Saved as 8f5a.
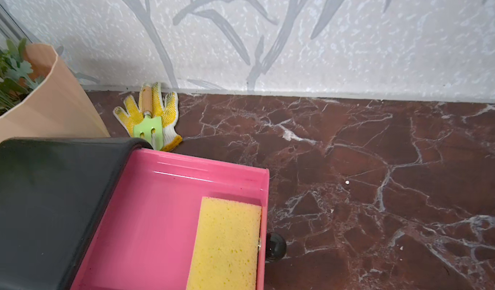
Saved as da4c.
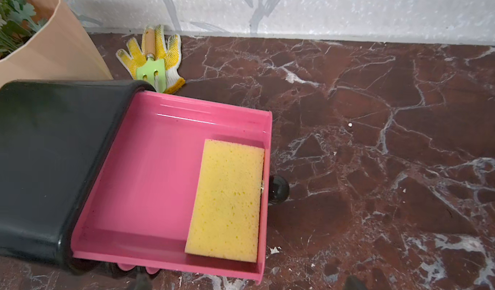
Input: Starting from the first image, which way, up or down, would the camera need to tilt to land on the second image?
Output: down
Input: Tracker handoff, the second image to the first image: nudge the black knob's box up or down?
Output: down
